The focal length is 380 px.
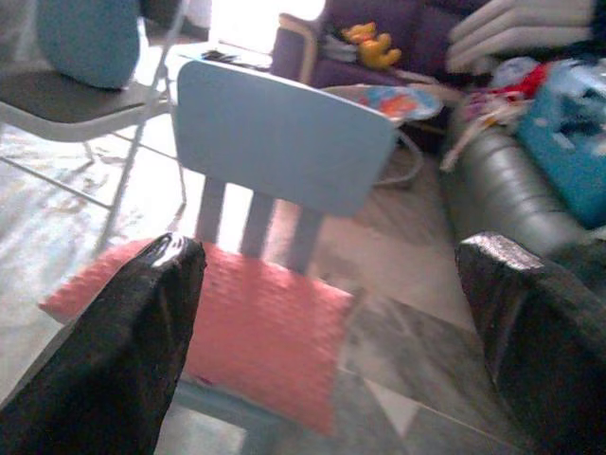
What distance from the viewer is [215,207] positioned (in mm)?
677

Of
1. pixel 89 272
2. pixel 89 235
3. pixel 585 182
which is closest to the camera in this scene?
pixel 89 272

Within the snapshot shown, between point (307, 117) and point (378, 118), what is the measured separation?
10.6 cm

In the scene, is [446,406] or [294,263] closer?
[294,263]

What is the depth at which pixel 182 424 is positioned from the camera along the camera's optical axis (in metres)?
0.76

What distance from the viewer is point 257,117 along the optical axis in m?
0.60

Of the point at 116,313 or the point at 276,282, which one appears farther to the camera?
the point at 276,282

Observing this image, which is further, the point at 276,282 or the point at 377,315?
the point at 377,315

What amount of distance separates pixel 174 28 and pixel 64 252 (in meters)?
0.64

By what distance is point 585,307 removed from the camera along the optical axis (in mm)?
65

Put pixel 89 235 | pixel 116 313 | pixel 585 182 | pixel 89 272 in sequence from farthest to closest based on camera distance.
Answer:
pixel 89 235, pixel 585 182, pixel 89 272, pixel 116 313

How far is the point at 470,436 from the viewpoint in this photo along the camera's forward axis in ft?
2.87

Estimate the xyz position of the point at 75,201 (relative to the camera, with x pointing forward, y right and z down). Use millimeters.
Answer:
(1183, -705, -65)

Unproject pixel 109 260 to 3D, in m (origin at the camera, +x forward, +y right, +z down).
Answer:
(0.597, -0.302, 0.058)

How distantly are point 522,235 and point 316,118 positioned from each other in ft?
2.03

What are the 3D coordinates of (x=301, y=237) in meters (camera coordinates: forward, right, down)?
(0.670, -0.004, 0.026)

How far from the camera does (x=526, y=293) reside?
0.07 m

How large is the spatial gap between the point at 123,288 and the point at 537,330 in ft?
0.25

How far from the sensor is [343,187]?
618 mm

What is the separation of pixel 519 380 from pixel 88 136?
93.6cm

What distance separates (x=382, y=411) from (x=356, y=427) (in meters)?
0.07

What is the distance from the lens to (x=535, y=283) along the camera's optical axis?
0.07 meters

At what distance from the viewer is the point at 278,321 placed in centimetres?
57.4
